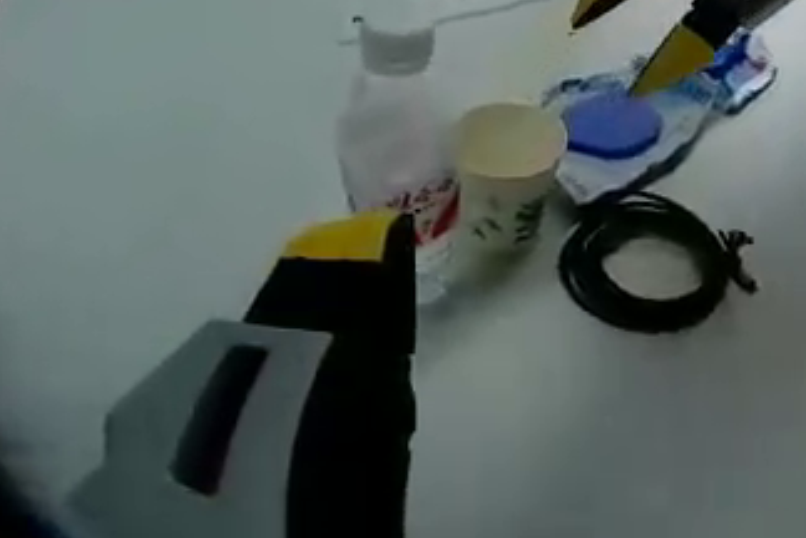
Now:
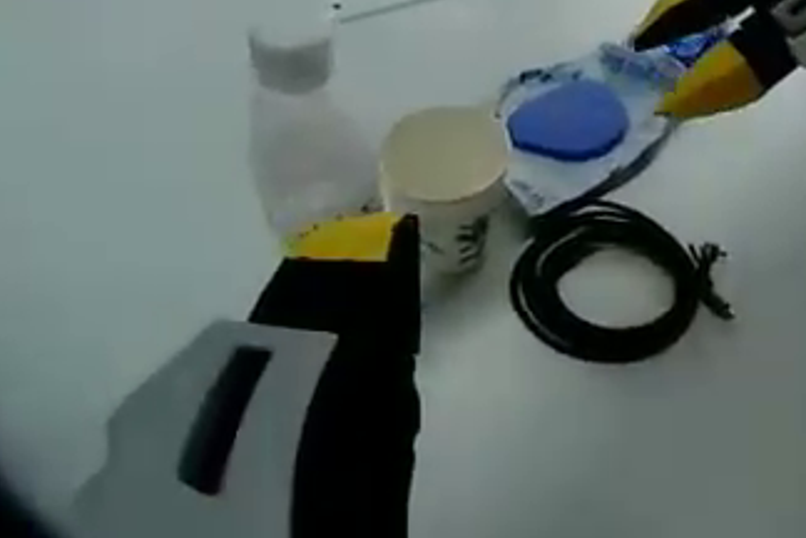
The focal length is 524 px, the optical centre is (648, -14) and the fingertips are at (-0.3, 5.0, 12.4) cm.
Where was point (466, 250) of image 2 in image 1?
[522, 229]
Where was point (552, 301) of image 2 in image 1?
[597, 276]
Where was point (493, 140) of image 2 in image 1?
[552, 130]
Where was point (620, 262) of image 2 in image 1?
[657, 246]
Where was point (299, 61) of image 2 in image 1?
[408, 46]
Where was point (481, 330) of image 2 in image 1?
[532, 303]
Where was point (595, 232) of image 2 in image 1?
[634, 220]
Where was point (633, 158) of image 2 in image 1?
[667, 155]
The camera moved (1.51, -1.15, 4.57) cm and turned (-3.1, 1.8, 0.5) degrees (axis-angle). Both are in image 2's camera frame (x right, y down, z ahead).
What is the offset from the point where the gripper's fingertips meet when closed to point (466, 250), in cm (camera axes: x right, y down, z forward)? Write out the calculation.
Same point in image 1: (522, 229)
Lens distortion: too large to triangulate
Estimated depth ≈ 24.8 cm
Right of the camera ≈ -9.9 cm
Down from the camera ≈ 14.4 cm
From the fingertips = (right, down, depth) - fingertips = (-9.9, 14.4, 24.8) - (-0.3, 5.0, 12.4) = (-9.6, 9.4, 12.4) cm
Would the fingertips close on that exact spot? no
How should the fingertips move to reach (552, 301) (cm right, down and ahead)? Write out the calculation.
Same point in image 1: (597, 276)
Lens distortion: too large to triangulate
Estimated depth ≈ 24.8 cm
Right of the camera ≈ -5.3 cm
Down from the camera ≈ 17.3 cm
From the fingertips = (right, down, depth) - fingertips = (-5.3, 17.3, 24.8) - (-0.3, 5.0, 12.4) = (-5.0, 12.3, 12.4) cm
Would the fingertips close on that exact spot? no
